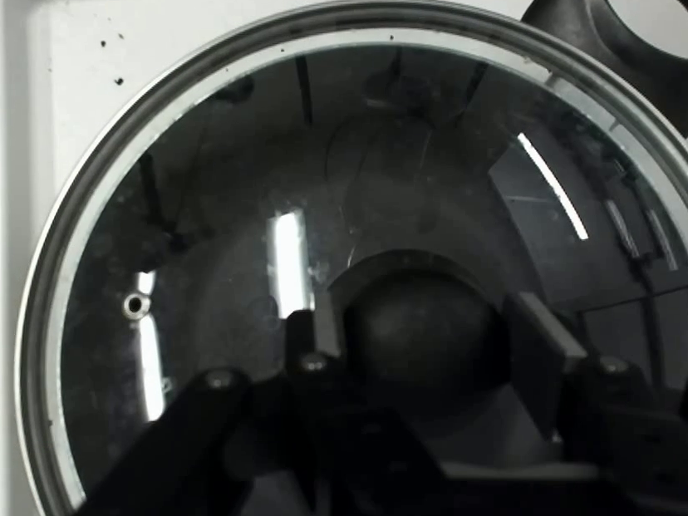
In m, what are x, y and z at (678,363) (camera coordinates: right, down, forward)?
(0.112, 0.036, 0.212)

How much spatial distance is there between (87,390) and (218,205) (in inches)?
3.08

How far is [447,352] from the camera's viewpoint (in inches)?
6.26

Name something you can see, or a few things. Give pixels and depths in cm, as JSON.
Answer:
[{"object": "pot handle", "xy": [674, 87], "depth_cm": 24.4}, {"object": "lid", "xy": [390, 162], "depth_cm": 22.2}]

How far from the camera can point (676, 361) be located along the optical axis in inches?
8.37

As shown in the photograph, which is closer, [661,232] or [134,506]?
[134,506]

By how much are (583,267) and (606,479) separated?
0.13 meters

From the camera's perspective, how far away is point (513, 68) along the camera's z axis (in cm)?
22.2

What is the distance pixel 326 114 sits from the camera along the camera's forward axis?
224 mm

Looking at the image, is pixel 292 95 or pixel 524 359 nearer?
pixel 524 359

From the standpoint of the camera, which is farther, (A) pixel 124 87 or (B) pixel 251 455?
(A) pixel 124 87

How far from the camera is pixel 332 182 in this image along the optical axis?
220 mm

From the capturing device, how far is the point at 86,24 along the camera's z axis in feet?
1.13

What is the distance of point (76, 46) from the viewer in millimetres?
345

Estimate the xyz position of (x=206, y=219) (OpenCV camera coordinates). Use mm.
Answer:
(-50, -14, 218)

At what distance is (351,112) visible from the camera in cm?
22.5

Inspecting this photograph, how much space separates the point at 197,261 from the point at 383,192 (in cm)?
7.1

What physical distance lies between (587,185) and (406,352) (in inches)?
4.23
